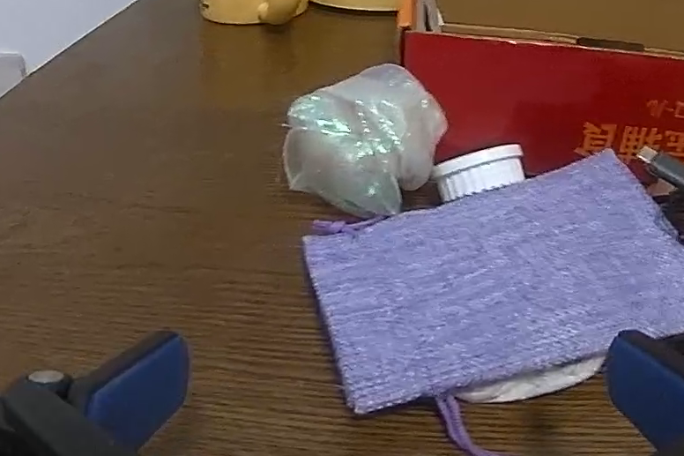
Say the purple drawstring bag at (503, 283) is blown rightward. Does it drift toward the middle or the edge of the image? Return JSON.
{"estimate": "the edge"}
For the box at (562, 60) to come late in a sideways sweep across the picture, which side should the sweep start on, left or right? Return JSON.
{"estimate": "left"}
